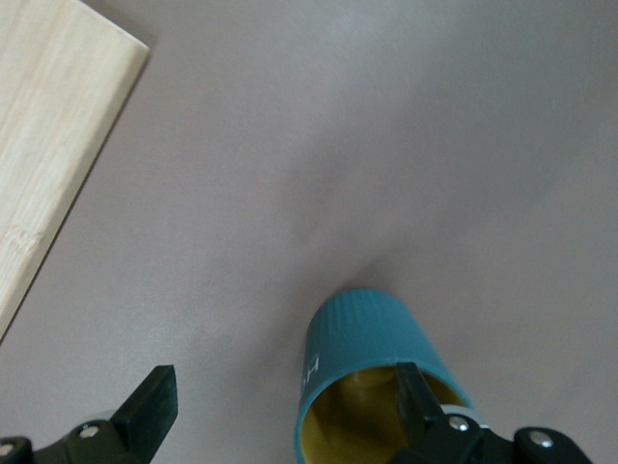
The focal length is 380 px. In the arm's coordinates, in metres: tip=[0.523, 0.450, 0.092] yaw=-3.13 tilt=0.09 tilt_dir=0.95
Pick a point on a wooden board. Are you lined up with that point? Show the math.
Wooden board: pixel (70, 65)
Spot straight below the gripper: (301, 296)
Offset right in the image: about -0.134 m
Offset up in the image: about 0.148 m
Image right, in the arm's axes = (cos(yaw), sin(yaw)) = (cos(-3.13), sin(-3.13)) = (-1.000, -0.012)
Image up, in the arm's axes = (-sin(yaw), cos(yaw)) = (0.012, -1.000)
Move = offset right * image right + offset up * image up = -0.134 * (-1.000, -0.012) + 0.148 * (0.012, -1.000) = (0.136, -0.146) m
New position = tip + move = (0.523, 0.450) + (0.136, -0.146) = (0.659, 0.304) m
Length of the move = sqrt(0.136^2 + (-0.146)^2) = 0.200 m
Lined up (within 0.02 m)? 0.200 >= 0.02, so no
